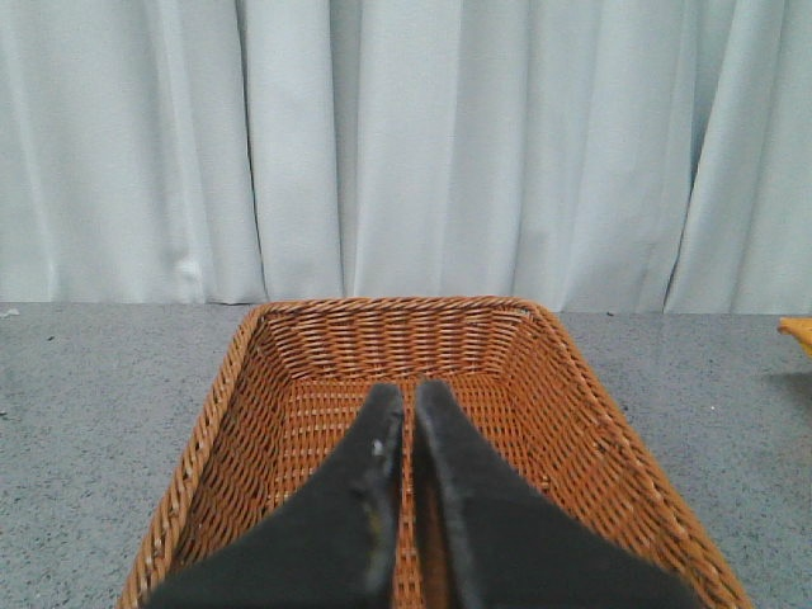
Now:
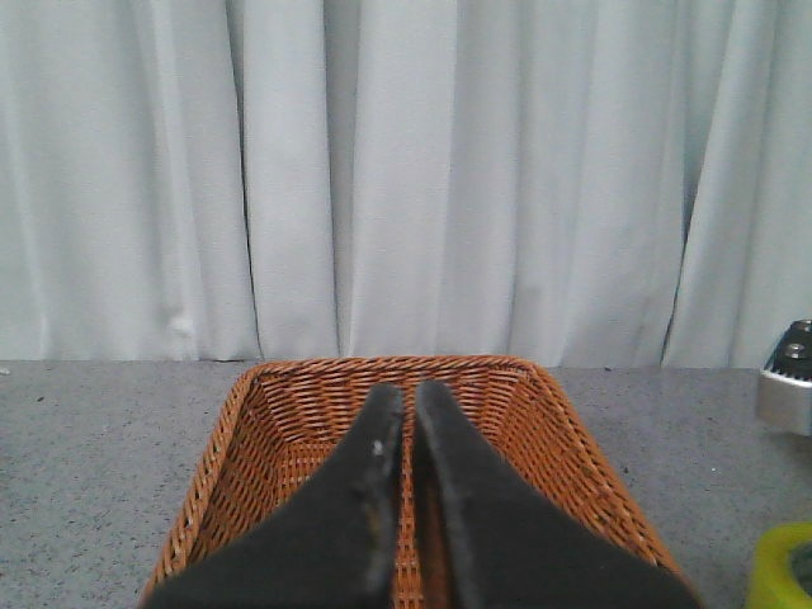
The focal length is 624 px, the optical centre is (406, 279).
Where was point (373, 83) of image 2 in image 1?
[378, 19]
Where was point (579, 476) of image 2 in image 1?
[579, 408]
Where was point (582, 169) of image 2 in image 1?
[591, 110]
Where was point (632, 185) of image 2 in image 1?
[641, 127]
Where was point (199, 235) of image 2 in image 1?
[203, 177]
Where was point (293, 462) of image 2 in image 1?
[300, 397]
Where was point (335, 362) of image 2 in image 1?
[341, 301]
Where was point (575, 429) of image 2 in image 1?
[576, 364]
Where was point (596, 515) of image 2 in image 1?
[596, 444]
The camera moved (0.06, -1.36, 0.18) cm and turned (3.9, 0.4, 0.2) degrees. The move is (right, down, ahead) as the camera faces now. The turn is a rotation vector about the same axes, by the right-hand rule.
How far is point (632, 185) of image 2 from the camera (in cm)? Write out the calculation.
Same point in image 1: (641, 127)
Lens distortion: small
Corrected for the turn = (641, 127) rotated by (-3.9, -0.4, -0.2) degrees = (632, 171)
Shift in y = 171 - 185 = -14 px
Pixels from centre = 171 - 279 = -108 px
Depth = (focal length * move down - pixels from centre * move ahead) / shift = (624 * (-1.36) - (-108) * 0.18) / (-14) = (-848.64 - (-19.44)) / (-14) = -829.2 / (-14) = 59.2 cm
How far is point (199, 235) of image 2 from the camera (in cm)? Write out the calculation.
Same point in image 1: (203, 177)
Lens distortion: small
Corrected for the turn = (203, 177) rotated by (-3.9, -0.4, -0.2) degrees = (200, 221)
Shift in y = 221 - 235 = -14 px
Pixels from centre = 221 - 279 = -58 px
Depth = (focal length * move down - pixels from centre * move ahead) / shift = (624 * (-1.36) - (-58) * 0.18) / (-14) = (-848.64 - (-10.44)) / (-14) = -838.2 / (-14) = 59.9 cm
